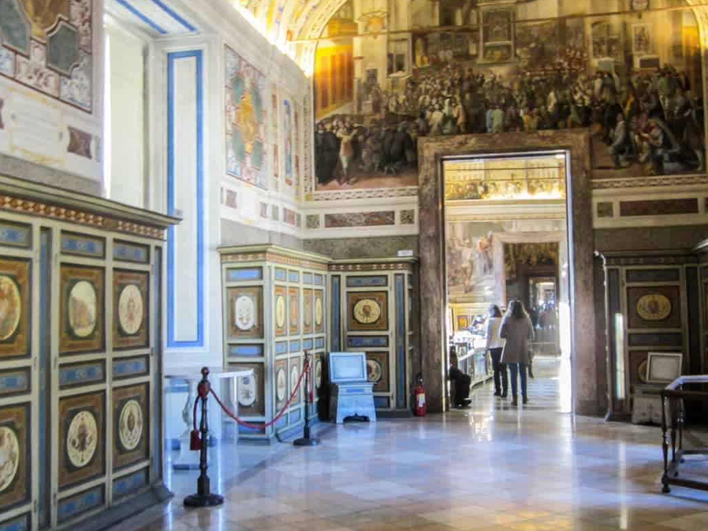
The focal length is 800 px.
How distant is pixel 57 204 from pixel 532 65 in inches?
453

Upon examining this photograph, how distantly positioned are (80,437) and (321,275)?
8.32 metres

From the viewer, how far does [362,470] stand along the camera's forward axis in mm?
9709

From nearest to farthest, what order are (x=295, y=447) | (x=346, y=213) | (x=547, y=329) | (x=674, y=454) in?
(x=674, y=454)
(x=295, y=447)
(x=346, y=213)
(x=547, y=329)

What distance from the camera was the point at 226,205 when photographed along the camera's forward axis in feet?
41.2

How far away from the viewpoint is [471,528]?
6985 millimetres

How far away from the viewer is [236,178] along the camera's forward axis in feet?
42.5

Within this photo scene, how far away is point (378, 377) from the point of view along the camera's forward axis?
15.3m

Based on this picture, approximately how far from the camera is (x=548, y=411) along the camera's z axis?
15330 mm

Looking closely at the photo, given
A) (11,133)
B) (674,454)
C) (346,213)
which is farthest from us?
(346,213)

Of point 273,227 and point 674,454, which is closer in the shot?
point 674,454

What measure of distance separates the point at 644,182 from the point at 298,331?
715cm

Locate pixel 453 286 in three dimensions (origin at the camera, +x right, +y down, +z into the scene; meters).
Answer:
(3.42, 0.71, 27.73)

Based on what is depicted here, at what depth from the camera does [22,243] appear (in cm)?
615

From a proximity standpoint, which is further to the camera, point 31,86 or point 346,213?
point 346,213

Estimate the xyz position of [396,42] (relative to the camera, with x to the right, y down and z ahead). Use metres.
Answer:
(0.87, -4.54, 16.45)

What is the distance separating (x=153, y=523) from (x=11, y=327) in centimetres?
233

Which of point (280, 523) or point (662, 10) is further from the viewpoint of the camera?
point (662, 10)

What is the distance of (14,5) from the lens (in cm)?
717

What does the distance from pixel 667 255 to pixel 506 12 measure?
575 cm

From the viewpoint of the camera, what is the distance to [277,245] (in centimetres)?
1221

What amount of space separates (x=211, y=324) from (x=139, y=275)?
4.18m

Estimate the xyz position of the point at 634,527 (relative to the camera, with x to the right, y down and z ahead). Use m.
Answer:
(2.42, 2.26, 6.95)
